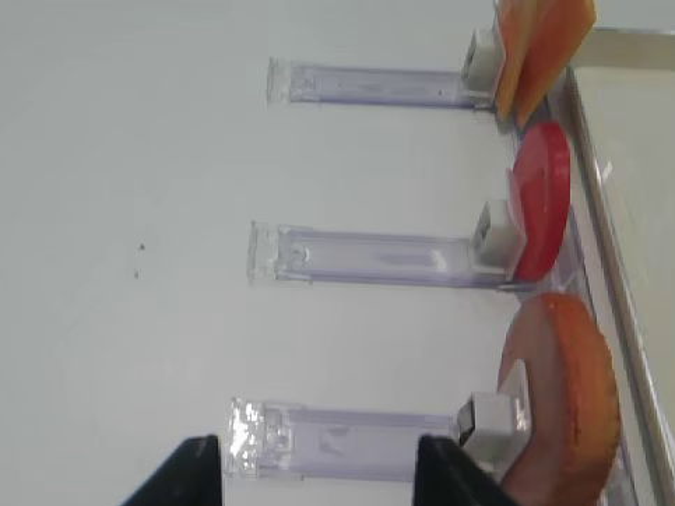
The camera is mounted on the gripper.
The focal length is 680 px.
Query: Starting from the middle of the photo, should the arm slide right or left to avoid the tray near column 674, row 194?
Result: left
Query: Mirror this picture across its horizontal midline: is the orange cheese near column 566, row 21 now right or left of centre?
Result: right
